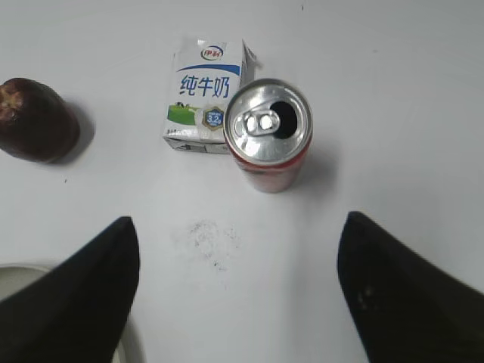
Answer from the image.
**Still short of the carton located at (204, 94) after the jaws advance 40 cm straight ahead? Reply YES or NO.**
NO.

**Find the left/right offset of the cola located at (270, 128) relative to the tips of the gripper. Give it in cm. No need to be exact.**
right by 2

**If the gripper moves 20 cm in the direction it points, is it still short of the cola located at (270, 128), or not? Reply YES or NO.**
NO.

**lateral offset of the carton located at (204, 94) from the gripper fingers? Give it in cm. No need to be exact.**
left by 3

